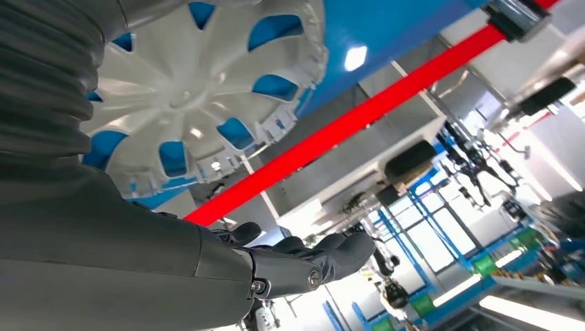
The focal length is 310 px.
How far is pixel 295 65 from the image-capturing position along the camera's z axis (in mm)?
453

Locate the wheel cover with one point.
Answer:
(194,89)
